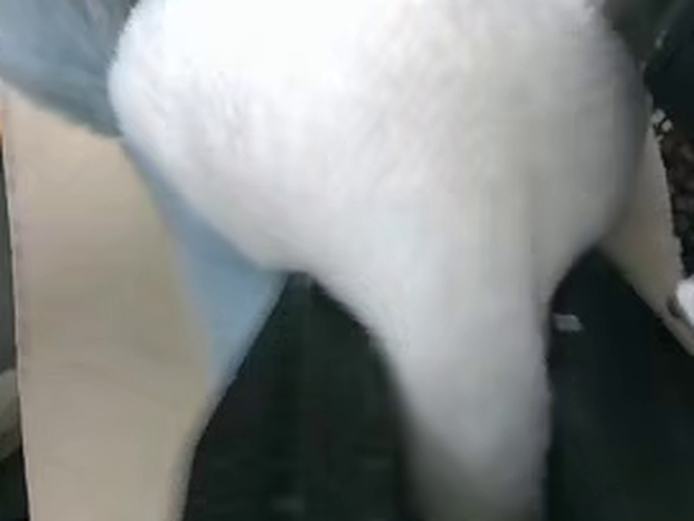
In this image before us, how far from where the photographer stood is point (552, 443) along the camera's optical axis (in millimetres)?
65

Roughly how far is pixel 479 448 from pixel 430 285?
1.1 centimetres

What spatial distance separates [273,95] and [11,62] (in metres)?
0.036

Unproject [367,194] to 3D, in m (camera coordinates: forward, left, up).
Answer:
(0.069, -0.001, 0.005)

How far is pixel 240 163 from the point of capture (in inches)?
2.92

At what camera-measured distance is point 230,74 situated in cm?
7.4

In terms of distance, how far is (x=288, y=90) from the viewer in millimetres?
72

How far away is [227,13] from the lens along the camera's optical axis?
76 millimetres

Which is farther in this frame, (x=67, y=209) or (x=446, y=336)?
(x=67, y=209)

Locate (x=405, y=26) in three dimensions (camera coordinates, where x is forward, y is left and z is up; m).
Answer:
(0.071, -0.004, 0.017)

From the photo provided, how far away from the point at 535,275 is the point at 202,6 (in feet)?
0.107

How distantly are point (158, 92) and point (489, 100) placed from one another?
2.6 cm

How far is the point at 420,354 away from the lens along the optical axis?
0.219ft

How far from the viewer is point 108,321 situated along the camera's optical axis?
0.196 m

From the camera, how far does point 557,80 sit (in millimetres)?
73

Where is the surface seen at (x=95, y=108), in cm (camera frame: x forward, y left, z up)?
(9.5, 2.4, 1.5)

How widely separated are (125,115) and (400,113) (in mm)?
26

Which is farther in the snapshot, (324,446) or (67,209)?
(67,209)

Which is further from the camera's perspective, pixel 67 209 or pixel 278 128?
pixel 67 209

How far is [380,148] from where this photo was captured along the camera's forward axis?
6.9 cm

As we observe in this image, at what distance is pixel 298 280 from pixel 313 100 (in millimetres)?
13
